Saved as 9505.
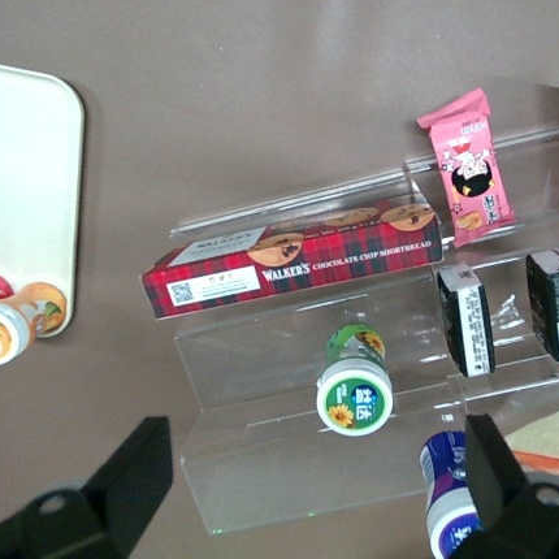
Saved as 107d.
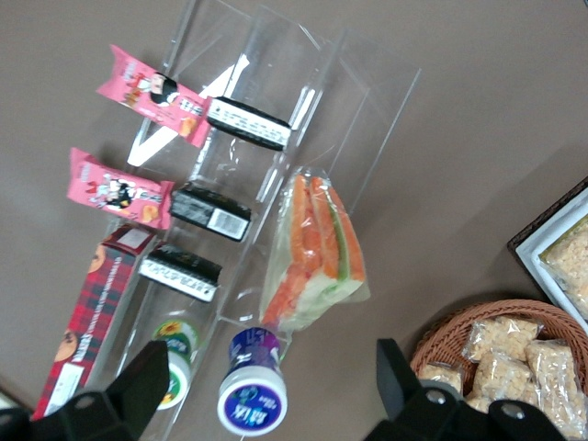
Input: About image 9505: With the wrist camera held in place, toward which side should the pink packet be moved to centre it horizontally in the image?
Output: Left.
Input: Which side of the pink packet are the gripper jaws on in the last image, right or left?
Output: Right.
